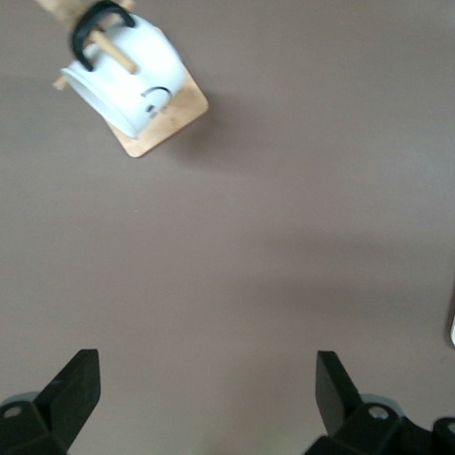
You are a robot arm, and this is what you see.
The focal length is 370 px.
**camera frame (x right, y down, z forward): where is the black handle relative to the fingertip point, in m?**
[-0.116, -0.231, 0.140]

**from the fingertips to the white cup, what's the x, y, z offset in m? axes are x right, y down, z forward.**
[-0.088, -0.187, 0.179]

